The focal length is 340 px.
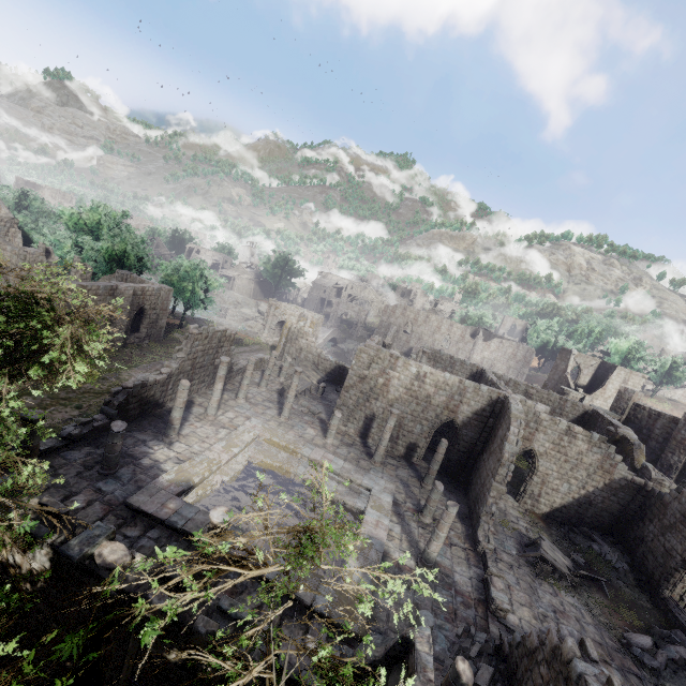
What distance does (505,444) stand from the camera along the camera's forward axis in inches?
739

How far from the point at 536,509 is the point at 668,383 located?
73.4 metres

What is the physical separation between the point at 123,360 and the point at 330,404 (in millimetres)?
18025

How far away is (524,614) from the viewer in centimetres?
1460

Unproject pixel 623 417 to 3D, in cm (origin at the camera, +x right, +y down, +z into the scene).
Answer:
(2489, 661, 3045)

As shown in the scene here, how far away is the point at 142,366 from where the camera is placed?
2908 cm

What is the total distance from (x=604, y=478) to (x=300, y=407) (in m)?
21.0

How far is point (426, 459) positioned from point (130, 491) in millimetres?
19216

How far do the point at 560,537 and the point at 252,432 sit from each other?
1995 centimetres

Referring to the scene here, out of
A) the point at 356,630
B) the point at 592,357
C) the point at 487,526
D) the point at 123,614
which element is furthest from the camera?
the point at 592,357

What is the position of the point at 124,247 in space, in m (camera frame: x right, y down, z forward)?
(-25.48, -11.20, 40.06)

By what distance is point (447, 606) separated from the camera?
44.9 ft

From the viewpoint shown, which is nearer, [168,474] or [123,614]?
[123,614]

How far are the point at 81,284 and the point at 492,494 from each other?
103ft

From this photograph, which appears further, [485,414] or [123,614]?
[485,414]

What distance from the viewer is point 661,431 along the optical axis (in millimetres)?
27891

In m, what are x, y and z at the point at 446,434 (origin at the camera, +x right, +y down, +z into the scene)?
(9.40, 8.33, 31.17)

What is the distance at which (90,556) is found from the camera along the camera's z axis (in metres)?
6.54

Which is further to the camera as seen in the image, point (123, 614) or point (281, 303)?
point (281, 303)

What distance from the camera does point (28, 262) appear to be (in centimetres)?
3078

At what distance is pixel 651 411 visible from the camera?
94.8 feet

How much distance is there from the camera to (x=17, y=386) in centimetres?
2138

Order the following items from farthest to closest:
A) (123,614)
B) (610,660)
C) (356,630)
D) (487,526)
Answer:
(487,526) → (610,660) → (356,630) → (123,614)
